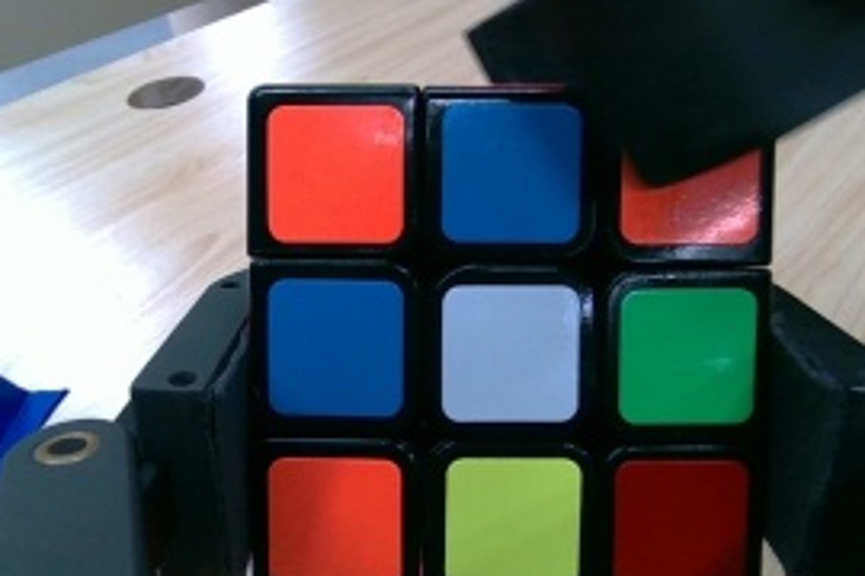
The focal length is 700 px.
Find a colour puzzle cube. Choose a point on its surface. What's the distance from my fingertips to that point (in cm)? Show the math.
Where the fingertips would meet: at (474, 349), depth ≈ 11.4 cm
Colour puzzle cube: at (507, 296), depth ≈ 7.7 cm
Forward = object depth - fingertip depth = 7.7 - 11.4 = -3.7 cm
Right of the fingertips ≈ 0.1 cm
Down from the fingertips ≈ -0.8 cm
Distance = √(forward² + right² + down²) = √((-3.7)² + 0.1² + (-0.8)²) = 3.8 cm
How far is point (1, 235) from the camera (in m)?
0.329
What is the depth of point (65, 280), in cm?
29.6
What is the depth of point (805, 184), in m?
0.305
